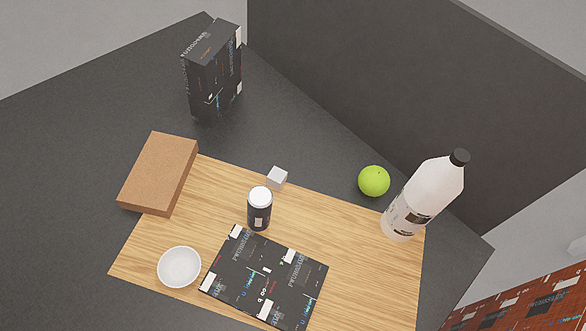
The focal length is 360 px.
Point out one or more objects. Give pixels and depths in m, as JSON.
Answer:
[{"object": "book", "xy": [265, 280], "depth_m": 0.756}, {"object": "can", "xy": [259, 207], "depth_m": 0.719}, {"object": "box", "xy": [213, 71], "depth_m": 0.837}, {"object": "bottle", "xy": [425, 195], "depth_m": 0.679}]

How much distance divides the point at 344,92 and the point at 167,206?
0.746 m

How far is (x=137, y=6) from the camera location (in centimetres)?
215.6

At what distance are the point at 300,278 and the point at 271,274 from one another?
0.205ft

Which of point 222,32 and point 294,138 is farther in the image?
point 294,138

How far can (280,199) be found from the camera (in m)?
0.881

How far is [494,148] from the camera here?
0.959 metres

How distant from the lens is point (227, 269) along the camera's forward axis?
0.759 m

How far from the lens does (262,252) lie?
0.788 metres

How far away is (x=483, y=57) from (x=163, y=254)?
33.48 inches

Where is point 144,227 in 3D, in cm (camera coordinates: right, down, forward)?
(-33.3, 13.9, 80.5)

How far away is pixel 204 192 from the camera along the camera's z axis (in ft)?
2.848

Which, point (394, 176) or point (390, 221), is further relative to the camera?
point (394, 176)

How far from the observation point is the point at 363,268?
81.1cm

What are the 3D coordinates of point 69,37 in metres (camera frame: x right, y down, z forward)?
(-1.219, -0.699, 1.953)

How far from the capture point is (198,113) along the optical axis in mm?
947

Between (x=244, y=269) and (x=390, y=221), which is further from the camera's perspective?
(x=390, y=221)

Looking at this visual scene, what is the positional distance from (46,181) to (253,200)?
511mm
